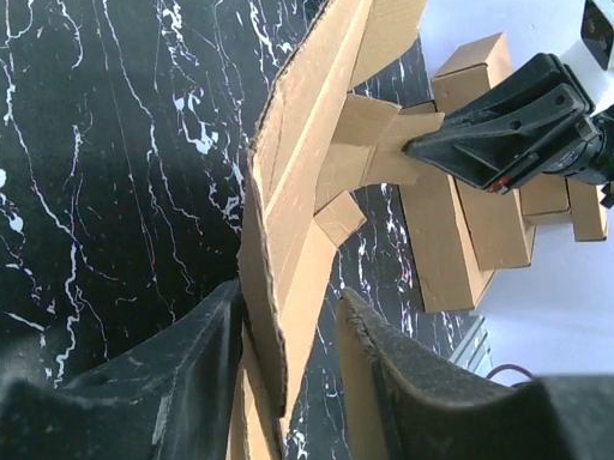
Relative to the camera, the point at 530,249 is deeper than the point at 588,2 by 27.9 cm.
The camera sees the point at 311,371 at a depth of 38.3 cm.
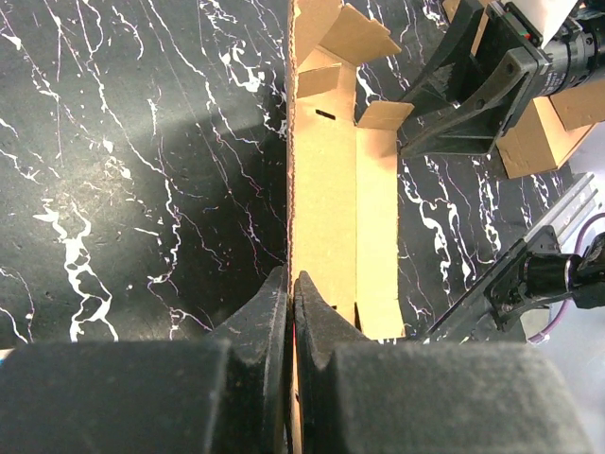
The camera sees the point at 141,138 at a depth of 27.4 cm.
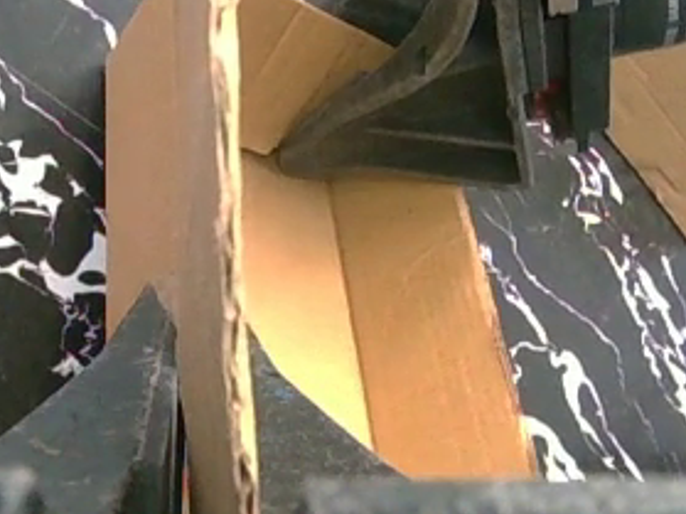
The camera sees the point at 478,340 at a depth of 28.6 cm.
